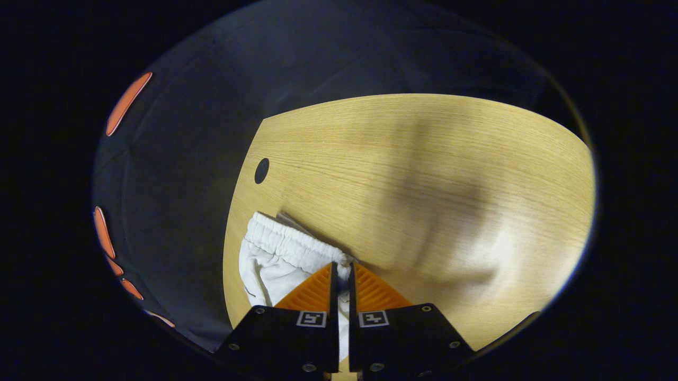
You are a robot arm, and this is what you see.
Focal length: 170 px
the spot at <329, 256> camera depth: 14.3cm
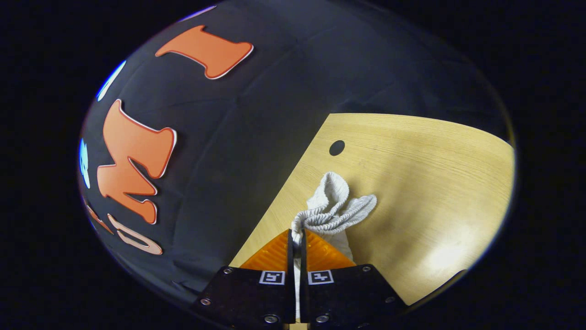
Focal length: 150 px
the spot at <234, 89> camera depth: 33.0cm
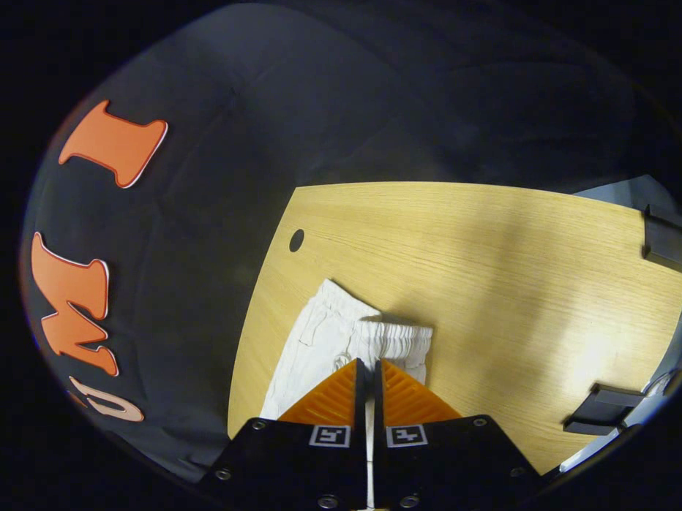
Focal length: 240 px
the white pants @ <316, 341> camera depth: 31.7cm
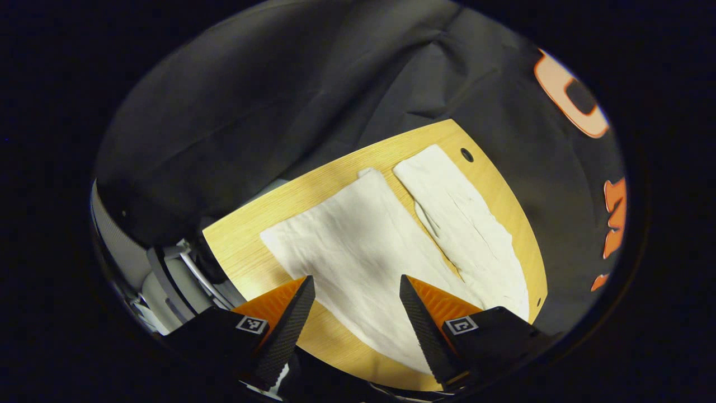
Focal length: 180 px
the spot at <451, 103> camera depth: 41.0cm
